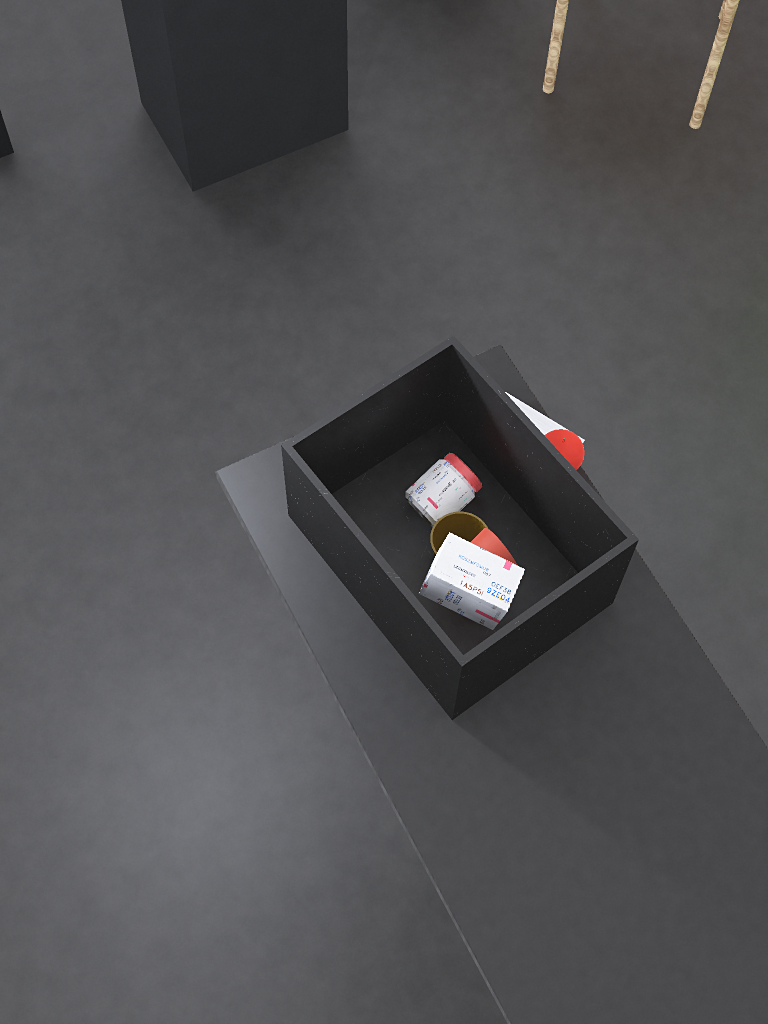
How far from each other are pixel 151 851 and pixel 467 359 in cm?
128.3

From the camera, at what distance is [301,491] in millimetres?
2011

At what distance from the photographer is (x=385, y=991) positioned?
266.6 cm

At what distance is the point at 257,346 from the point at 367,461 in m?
1.194

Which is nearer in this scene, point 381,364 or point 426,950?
point 426,950

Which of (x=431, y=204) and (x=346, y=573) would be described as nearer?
(x=346, y=573)

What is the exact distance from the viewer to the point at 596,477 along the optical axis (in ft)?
10.334

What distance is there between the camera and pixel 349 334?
10.845 ft

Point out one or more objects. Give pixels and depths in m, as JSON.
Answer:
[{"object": "box", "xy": [472, 581], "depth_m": 1.889}]

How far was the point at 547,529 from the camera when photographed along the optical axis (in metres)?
2.126

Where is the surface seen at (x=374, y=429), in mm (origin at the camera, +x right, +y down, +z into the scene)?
(-14, -120, 2091)

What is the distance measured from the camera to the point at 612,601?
209.2cm

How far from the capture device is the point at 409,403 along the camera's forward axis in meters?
2.099

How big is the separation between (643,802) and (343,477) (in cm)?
64.1

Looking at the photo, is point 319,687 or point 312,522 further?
point 319,687

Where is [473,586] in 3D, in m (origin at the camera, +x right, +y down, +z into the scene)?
(0.118, 0.098, 1.886)

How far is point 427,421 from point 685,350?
1293mm

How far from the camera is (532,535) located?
2.146 metres
